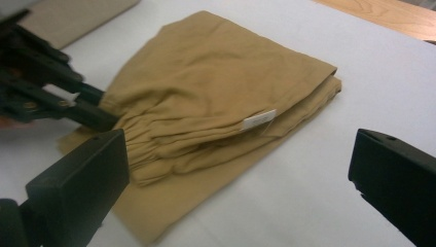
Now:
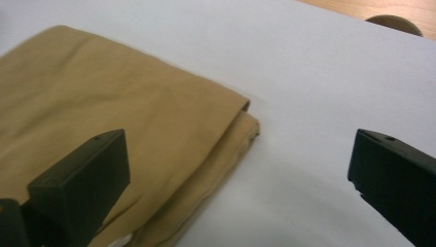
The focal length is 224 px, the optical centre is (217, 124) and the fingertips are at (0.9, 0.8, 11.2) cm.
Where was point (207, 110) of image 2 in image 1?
[309, 70]
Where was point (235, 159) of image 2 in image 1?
[326, 100]
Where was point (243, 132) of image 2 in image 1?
[332, 85]
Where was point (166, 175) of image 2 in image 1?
[285, 97]
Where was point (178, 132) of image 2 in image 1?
[290, 79]
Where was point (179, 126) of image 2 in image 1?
[290, 76]
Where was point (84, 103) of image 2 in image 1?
[224, 56]
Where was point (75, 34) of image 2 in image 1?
[216, 17]
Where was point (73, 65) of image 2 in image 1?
[216, 34]
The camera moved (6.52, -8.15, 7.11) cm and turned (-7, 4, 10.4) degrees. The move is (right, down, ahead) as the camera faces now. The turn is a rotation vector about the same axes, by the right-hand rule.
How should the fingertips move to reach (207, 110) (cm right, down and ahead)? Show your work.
In image 1: (309, 70)
Lens distortion: small
Without the rotation = (309, 70) rotated by (7, -4, -10.4) degrees = (281, 27)
Parallax in y = 27 - 110 = -83 px
Pixels from centre = 27 - 124 = -97 px
Depth = (focal length · move down - pixels from centre · move ahead) / parallax = (224 · (-8.15) - (-97) · 7.11) / (-83) = (-1825.6 - (-689.67)) / (-83) = -1135.93 / (-83) = 13.7 cm
Right of the camera = (x - centre x) · depth / focal length = (207 - 217) · 13.7 / 224 = -0.6 cm
Down from the camera = (y - centre y) · depth / focal length = (110 - 124) · 13.7 / 224 = -0.9 cm
Offset = (right, down, depth) - fingertips = (-0.6, -0.9, 13.7) - (0.9, 0.8, 11.2) = (-1.5, -1.7, 2.5) cm
Would closing now pinch that exact spot? no
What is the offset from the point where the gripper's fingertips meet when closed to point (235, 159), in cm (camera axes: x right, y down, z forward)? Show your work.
In image 1: (326, 100)
Lens distortion: small
Without the rotation = (326, 100) rotated by (7, -4, -10.4) degrees = (301, 55)
Parallax in y = 55 - 159 = -104 px
Pixels from centre = 55 - 124 = -69 px
Depth = (focal length · move down - pixels from centre · move ahead) / parallax = (224 · (-8.15) - (-69) · 7.11) / (-104) = (-1825.6 - (-490.59)) / (-104) = -1335.01 / (-104) = 12.8 cm
Right of the camera = (x - centre x) · depth / focal length = (235 - 217) · 12.8 / 224 = 1.0 cm
Down from the camera = (y - centre y) · depth / focal length = (159 - 124) · 12.8 / 224 = 2.0 cm
Offset = (right, down, depth) - fingertips = (1.0, 2.0, 12.8) - (0.9, 0.8, 11.2) = (0.1, 1.2, 1.6) cm
Would closing now pinch that exact spot? maybe
